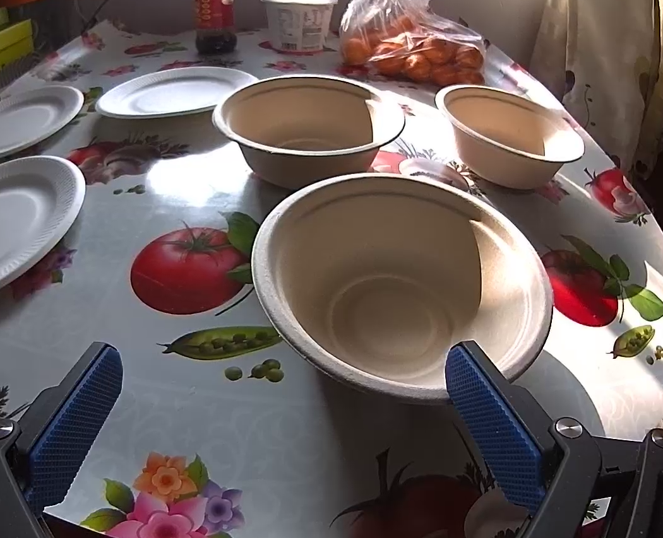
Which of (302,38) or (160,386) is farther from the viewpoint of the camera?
(302,38)

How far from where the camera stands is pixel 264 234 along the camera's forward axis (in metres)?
0.163

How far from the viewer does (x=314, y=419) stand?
6.09 inches

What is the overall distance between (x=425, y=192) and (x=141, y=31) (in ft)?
2.543

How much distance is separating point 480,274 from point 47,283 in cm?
24.4

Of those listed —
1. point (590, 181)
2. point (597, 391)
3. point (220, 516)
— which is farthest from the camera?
point (590, 181)

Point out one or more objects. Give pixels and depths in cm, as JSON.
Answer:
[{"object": "red-labelled sauce jar", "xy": [213, 10], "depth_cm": 44.9}, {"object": "white lidded tub", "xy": [299, 20], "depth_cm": 47.4}]

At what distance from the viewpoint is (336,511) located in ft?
0.418

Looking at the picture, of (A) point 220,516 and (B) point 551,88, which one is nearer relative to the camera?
(A) point 220,516

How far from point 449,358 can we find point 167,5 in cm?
84.3

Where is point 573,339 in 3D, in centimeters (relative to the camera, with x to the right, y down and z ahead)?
(14.1, 4.3, 19.2)

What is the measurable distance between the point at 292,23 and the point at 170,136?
12.09 inches

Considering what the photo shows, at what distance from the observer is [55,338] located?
161mm

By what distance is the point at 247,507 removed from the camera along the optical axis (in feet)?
0.408

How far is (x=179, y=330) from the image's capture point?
6.99 inches

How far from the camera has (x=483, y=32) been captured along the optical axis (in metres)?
0.660

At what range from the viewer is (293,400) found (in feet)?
0.525

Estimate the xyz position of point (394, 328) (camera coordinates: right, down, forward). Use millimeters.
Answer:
(32, 30, 191)
